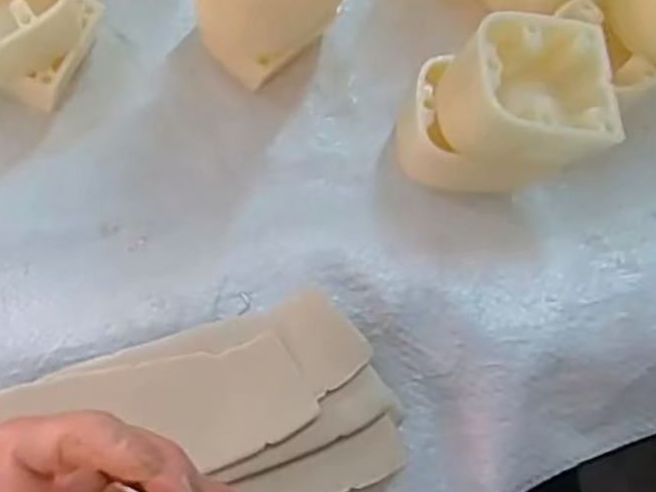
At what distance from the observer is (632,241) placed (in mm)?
324

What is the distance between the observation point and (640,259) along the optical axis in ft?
1.045

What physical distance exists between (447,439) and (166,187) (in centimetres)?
15.5

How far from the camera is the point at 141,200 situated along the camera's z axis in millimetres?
329

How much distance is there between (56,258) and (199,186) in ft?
0.226

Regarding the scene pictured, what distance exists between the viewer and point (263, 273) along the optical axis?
1.019ft

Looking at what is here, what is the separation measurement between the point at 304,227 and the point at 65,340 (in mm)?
107

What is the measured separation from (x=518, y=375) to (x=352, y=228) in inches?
3.36

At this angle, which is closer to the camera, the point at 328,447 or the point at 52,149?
the point at 328,447

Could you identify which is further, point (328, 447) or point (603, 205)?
point (603, 205)

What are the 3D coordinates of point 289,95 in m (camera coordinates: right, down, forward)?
(-0.018, -0.070, 0.351)

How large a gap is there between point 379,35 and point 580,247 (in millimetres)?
132

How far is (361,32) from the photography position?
363mm

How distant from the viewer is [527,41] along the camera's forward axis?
296 millimetres

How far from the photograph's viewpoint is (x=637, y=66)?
1.086 ft

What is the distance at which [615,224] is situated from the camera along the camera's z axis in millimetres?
330

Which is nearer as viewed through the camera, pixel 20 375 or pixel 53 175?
pixel 20 375

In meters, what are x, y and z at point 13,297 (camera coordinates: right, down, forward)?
(-0.132, 0.022, 0.311)

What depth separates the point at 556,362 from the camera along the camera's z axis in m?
0.305

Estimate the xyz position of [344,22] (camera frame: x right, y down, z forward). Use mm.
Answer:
(7, -107, 366)

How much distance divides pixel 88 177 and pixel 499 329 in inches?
7.29
